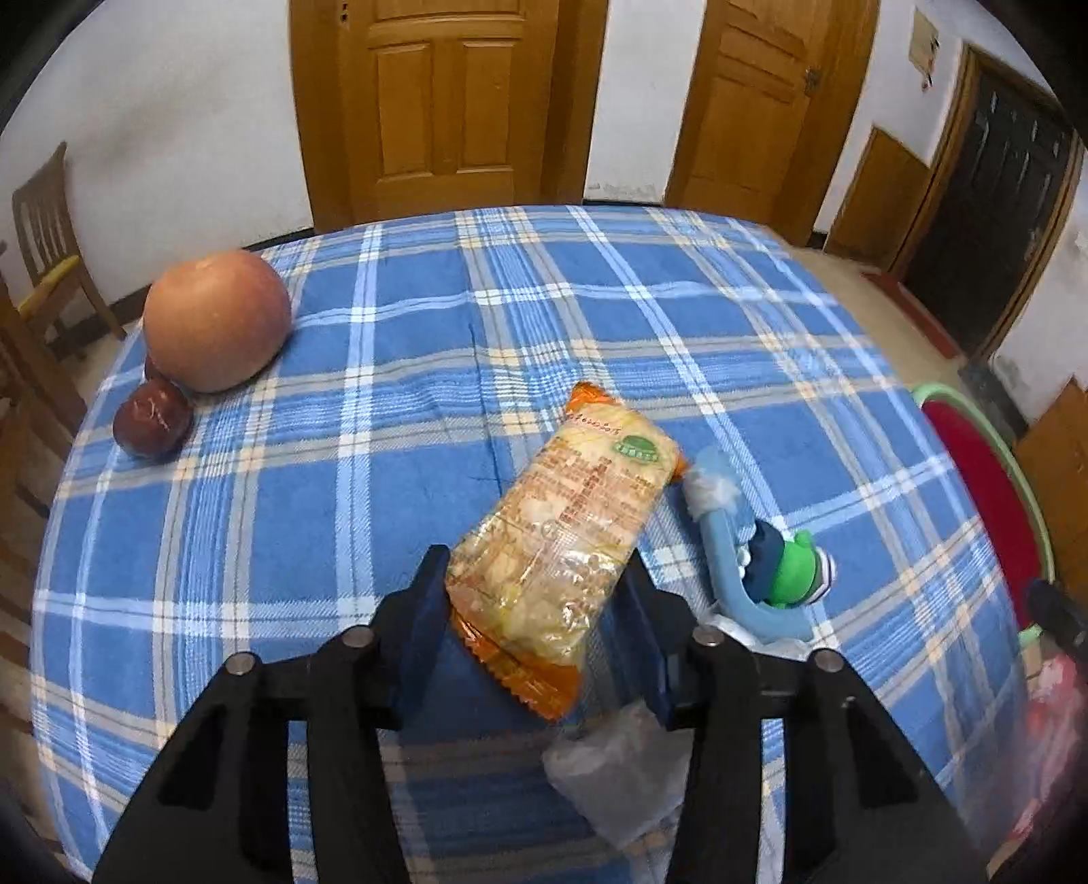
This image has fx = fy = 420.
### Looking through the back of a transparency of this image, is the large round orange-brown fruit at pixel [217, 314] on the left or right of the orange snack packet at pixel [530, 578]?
right

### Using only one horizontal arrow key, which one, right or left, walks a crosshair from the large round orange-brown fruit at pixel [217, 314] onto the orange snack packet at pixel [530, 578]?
right

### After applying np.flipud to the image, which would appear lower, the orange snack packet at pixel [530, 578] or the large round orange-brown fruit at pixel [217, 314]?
the large round orange-brown fruit

